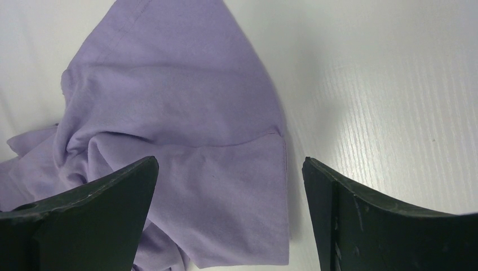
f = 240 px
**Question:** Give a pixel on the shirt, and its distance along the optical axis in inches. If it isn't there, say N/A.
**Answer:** (169, 101), 9 inches

